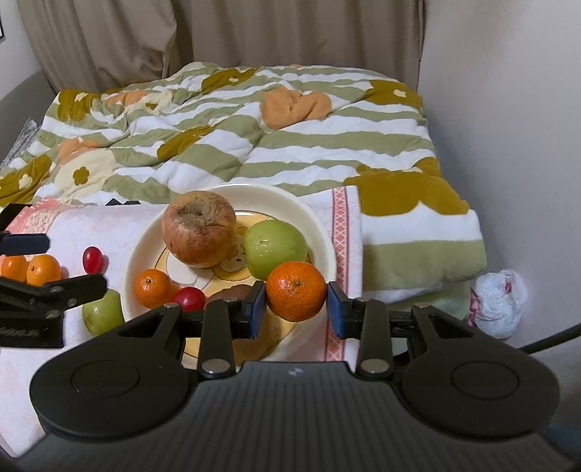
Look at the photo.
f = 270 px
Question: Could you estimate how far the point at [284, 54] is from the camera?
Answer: Close to 114.2 cm.

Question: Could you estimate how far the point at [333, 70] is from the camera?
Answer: Close to 101.5 cm.

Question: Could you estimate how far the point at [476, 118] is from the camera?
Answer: Close to 61.3 cm.

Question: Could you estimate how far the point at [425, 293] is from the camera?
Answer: Close to 43.7 cm.

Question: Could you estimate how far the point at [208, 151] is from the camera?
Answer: Close to 62.1 cm.

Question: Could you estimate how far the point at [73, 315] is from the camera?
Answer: Close to 22.8 cm.

